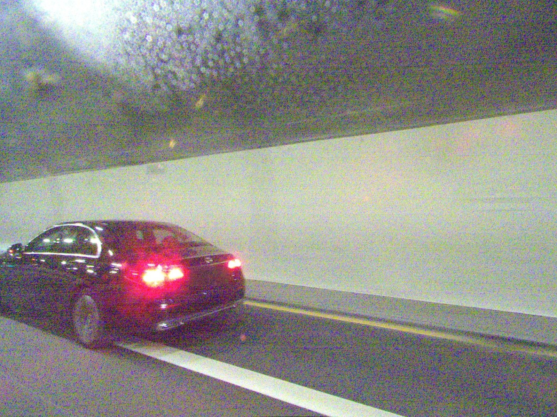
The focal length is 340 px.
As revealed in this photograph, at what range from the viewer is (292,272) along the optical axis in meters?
7.50

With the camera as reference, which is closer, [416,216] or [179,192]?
[416,216]

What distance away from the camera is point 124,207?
449 inches

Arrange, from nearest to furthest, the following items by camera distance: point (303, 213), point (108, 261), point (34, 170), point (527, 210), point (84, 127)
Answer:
point (108, 261)
point (527, 210)
point (303, 213)
point (84, 127)
point (34, 170)

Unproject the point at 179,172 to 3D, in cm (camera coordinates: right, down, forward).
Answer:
(-275, -96, 969)

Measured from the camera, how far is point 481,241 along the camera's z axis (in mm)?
5582

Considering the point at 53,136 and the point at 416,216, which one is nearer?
the point at 416,216

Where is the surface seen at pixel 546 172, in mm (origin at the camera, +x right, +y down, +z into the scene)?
(4128, -541, 5087)

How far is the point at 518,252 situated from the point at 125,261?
5.70 m

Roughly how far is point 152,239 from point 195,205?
18.4 ft

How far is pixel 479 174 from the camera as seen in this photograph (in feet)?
18.4

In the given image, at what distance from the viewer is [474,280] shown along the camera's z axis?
5498mm

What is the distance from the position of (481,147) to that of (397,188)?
1.52m

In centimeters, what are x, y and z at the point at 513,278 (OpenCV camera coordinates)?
(372, 106, 523)

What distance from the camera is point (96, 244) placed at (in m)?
4.77

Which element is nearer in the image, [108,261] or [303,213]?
[108,261]

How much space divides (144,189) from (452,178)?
28.4 ft

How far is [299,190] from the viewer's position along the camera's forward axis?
25.0 ft

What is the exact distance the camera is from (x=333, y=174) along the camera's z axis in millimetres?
7093

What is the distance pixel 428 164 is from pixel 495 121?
121 cm

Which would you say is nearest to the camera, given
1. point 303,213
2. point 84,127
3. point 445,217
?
point 445,217

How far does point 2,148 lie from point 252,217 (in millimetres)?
12778

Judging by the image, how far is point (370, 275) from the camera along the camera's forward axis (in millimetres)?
6497
